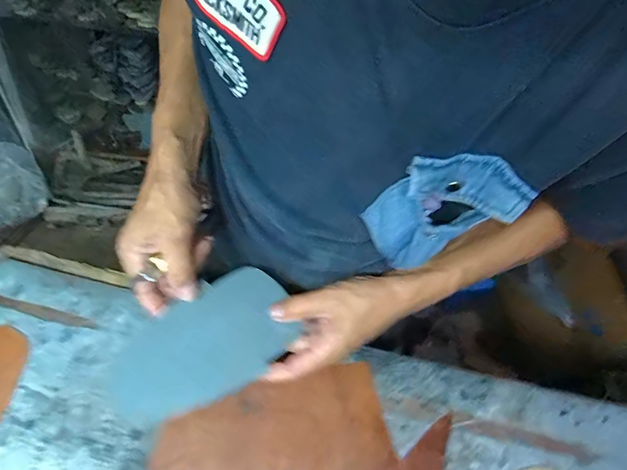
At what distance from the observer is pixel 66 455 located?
340 millimetres

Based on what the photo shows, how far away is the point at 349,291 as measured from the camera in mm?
337

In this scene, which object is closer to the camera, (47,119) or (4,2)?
(4,2)

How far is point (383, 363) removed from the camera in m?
0.40

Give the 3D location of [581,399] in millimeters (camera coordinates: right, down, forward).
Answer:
(280, 171, 394)

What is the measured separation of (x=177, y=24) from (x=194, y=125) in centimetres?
10.9

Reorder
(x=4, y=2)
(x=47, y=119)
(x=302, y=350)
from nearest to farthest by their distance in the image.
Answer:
(x=302, y=350)
(x=4, y=2)
(x=47, y=119)

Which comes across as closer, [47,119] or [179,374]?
[179,374]

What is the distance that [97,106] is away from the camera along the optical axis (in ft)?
5.20

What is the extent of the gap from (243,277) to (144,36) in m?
1.32

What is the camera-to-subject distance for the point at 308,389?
1.275 ft

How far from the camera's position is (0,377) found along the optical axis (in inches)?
14.39

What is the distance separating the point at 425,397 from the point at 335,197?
0.764 feet

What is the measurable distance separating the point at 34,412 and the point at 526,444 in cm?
47.0

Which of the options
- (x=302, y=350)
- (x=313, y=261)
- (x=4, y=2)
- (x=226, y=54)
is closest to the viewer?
(x=226, y=54)

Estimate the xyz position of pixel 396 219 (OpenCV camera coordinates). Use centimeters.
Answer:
(6.1, -1.2, 27.7)

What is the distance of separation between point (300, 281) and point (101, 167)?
1.56 metres

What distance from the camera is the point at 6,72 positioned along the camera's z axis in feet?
4.32

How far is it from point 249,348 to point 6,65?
1.53 metres

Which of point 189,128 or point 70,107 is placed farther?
point 70,107

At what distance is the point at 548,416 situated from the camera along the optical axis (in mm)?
385

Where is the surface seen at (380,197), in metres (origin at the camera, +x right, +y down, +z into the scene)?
(0.049, -0.028, 0.277)

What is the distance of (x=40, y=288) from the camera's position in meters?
0.42
